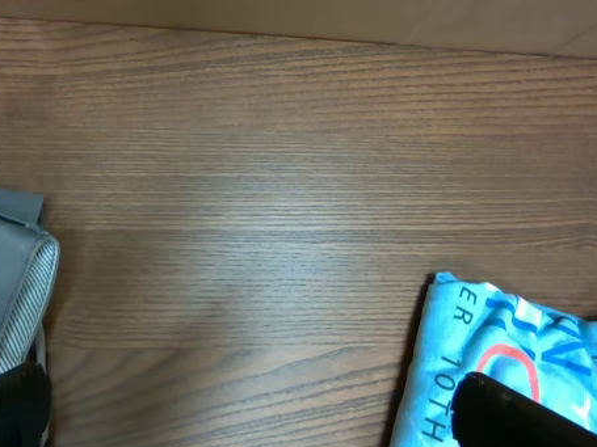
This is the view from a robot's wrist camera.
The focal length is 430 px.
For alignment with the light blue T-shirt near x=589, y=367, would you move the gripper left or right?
right
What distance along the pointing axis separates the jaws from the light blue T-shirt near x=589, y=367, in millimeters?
170 mm
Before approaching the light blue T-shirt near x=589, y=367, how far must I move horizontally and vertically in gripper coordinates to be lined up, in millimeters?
251 mm to the right, 155 mm down
